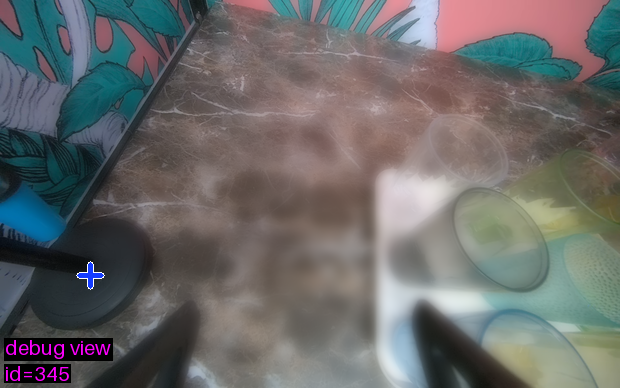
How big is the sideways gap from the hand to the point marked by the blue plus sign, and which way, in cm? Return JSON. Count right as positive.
{"right_cm": -23.8}
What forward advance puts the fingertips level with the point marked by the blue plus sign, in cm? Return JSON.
{"value_cm": 11.2}
